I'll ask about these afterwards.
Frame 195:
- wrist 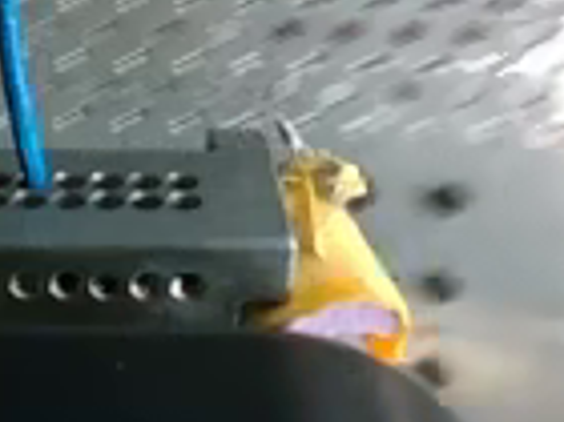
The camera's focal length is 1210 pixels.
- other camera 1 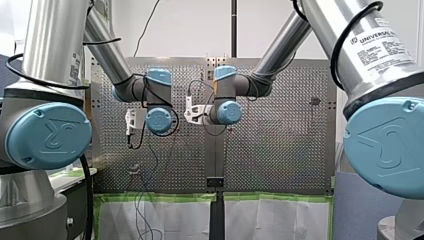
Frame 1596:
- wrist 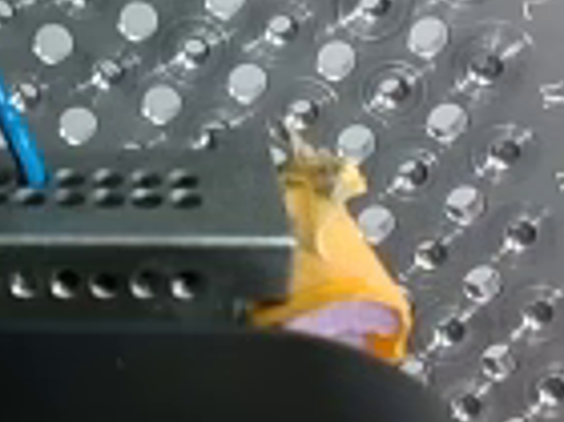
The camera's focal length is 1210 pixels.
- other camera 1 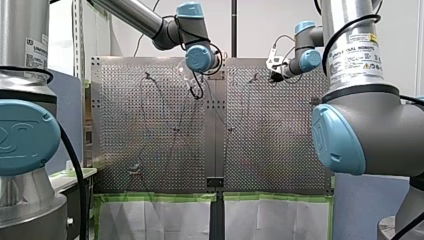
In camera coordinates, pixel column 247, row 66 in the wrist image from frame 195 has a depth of 0.43 meters.
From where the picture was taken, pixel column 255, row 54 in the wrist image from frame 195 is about 0.43 meters away.
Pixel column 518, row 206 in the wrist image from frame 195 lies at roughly 0.45 meters from the camera.
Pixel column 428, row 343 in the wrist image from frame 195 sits 0.45 meters from the camera.
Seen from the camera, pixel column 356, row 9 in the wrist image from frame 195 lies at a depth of 0.43 meters.
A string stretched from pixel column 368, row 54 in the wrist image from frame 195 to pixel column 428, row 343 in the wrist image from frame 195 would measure 0.11 meters.
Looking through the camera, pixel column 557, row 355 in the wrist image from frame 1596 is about 0.33 meters away.
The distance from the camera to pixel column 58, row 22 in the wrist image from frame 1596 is 0.29 meters.
